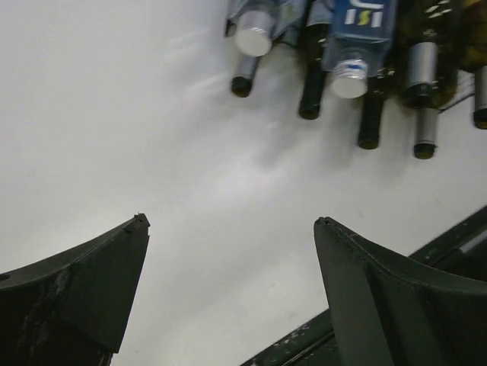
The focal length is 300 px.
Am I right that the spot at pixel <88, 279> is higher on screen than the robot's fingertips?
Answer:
no
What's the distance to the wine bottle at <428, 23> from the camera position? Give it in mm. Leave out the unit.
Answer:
317
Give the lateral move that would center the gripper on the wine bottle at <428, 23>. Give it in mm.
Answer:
right 204
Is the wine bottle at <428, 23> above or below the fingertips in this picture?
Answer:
above
